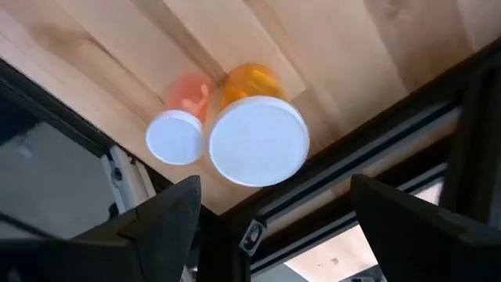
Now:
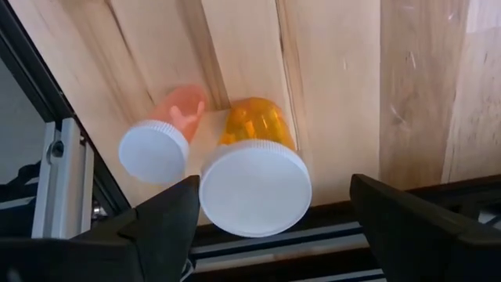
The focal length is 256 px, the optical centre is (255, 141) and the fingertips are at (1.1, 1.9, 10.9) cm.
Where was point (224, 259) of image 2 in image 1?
[288, 210]
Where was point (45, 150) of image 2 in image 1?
[109, 180]
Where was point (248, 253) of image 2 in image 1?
[304, 198]
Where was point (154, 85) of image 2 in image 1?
[158, 89]
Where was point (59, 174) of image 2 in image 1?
[126, 192]
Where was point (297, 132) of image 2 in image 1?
[298, 73]
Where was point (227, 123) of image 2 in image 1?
[224, 94]
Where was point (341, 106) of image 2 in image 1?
[329, 27]
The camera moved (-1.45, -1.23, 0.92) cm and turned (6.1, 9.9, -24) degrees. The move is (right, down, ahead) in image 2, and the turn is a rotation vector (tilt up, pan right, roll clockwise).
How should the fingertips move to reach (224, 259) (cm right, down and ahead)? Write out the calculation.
In image 1: (288, 210)
Lens distortion: small
With the camera's turn undone = (288, 210) rotated by (-6.1, -9.9, 24) degrees = (207, 238)
Parallax in y = 238 - 259 = -21 px
Pixels from centre = 238 - 141 = 97 px
Depth = (focal length · move down - pixels from centre · move ahead) / parallax = (256 · (-1.23) - 97 · 0.92) / (-21) = (-314.88 - 89.24) / (-21) = -404.12 / (-21) = 19.2 cm
Right of the camera = (x - centre x) · depth / focal length = (224 - 255) · 19.2 / 256 = -2.3 cm
Down from the camera = (y - centre y) · depth / focal length = (259 - 141) · 19.2 / 256 = 8.8 cm
From the fingertips = (right, down, depth) - fingertips = (-2.3, 8.8, 19.2) - (1.1, 1.9, 10.9) = (-3.4, 6.9, 8.3) cm
Would the fingertips close on that exact spot? no
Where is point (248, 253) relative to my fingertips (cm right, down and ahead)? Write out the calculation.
In image 1: (304, 198)
Lens distortion: small
With the camera's turn undone = (304, 198) rotated by (-6.1, -9.9, 24) degrees = (228, 232)
Parallax in y = 232 - 253 = -21 px
Pixels from centre = 232 - 141 = 91 px
Depth = (focal length · move down - pixels from centre · move ahead) / parallax = (256 · (-1.23) - 91 · 0.92) / (-21) = (-314.88 - 83.72) / (-21) = -398.6 / (-21) = 19.0 cm
Right of the camera = (x - centre x) · depth / focal length = (248 - 255) · 19.0 / 256 = -0.5 cm
Down from the camera = (y - centre y) · depth / focal length = (253 - 141) · 19.0 / 256 = 8.3 cm
From the fingertips = (right, down, depth) - fingertips = (-0.5, 8.3, 19.0) - (1.1, 1.9, 10.9) = (-1.6, 6.4, 8.1) cm
Would the fingertips close on that exact spot? no
